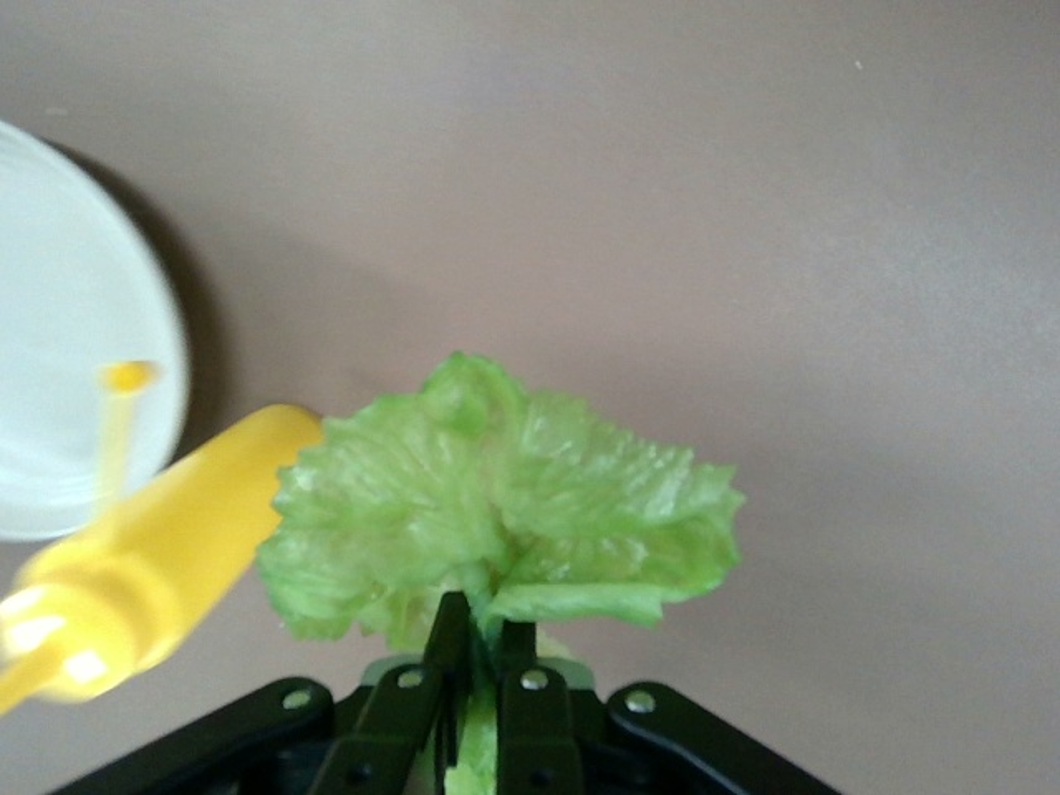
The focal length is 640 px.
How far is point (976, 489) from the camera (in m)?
0.297
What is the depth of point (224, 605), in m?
0.337
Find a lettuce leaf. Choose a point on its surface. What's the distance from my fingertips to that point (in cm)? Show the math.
Where the fingertips would meet: at (491, 633), depth: about 16.4 cm
Lettuce leaf: at (497, 524), depth: about 13.9 cm
Ahead = object depth - fingertip depth = 13.9 - 16.4 = -2.5 cm
Right of the fingertips: about 0.3 cm
Down from the fingertips: about -3.3 cm
Distance = sqrt(ahead^2 + right^2 + down^2) = sqrt((-2.5)^2 + 0.3^2 + (-3.3)^2) = 4.2 cm
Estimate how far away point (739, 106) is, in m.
0.254
